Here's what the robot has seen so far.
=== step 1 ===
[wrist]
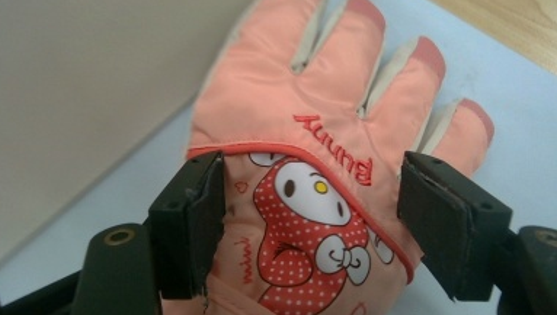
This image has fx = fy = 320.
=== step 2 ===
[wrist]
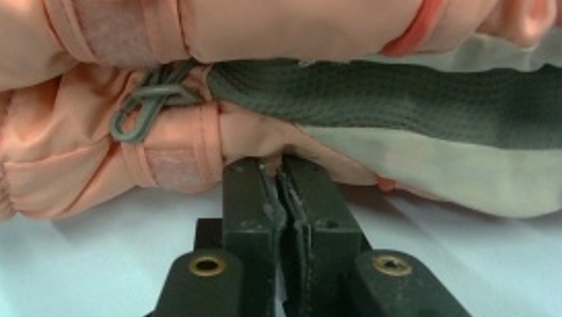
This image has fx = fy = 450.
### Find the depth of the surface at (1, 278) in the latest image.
approx. 12.3 centimetres

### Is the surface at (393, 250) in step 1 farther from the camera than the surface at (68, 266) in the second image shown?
no

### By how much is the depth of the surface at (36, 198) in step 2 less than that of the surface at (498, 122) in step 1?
3.4 centimetres

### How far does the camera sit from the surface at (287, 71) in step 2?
approx. 9.4 centimetres

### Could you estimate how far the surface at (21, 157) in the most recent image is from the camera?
approx. 10.0 centimetres

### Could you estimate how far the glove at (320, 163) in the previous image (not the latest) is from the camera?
approx. 9.4 centimetres

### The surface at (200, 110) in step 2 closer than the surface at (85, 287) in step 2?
yes

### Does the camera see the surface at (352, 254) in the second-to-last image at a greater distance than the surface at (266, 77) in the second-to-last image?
no

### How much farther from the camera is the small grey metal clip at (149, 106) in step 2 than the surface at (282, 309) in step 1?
2.2 centimetres

